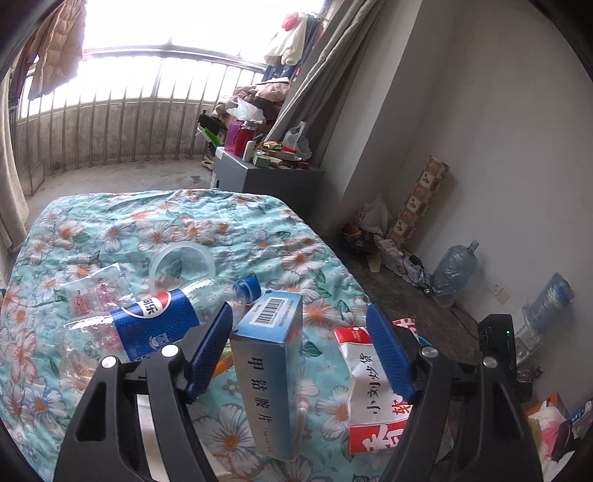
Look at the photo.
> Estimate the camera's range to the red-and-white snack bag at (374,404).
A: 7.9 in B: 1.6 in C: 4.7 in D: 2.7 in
A
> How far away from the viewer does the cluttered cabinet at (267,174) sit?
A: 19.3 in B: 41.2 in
B
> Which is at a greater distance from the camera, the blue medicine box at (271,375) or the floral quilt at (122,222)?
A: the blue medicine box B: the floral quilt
B
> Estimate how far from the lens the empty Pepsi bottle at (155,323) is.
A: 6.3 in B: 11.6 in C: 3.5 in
A
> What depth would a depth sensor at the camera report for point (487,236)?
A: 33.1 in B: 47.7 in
B
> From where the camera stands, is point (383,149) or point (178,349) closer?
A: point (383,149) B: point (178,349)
B
